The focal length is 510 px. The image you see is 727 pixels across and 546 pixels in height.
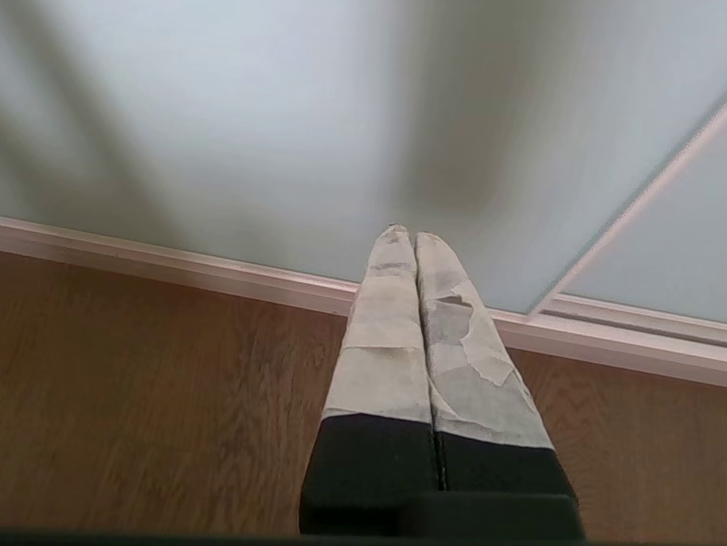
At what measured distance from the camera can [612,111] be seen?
388mm

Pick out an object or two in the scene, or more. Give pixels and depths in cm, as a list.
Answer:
- brown wooden floor (91,398): 70.2 cm

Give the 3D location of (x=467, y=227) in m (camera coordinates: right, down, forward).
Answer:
(0.115, -0.050, 0.563)

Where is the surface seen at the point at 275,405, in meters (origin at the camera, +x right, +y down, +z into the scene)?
(-0.124, 0.186, 0.716)

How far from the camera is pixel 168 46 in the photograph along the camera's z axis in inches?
15.92

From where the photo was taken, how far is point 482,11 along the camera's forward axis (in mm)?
331

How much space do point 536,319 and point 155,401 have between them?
1.830ft

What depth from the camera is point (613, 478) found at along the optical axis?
74.0 cm

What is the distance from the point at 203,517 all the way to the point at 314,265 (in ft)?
1.147

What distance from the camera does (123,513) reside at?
61.3 centimetres

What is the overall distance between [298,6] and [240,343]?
55.4 cm

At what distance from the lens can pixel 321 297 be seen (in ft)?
2.620

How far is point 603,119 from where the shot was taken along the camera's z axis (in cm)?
39.5

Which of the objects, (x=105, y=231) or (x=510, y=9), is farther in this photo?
(x=105, y=231)

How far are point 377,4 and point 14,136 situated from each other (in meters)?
0.454

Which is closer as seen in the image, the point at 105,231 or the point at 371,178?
the point at 371,178

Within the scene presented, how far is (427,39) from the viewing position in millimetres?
358

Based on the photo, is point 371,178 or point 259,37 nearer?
point 259,37
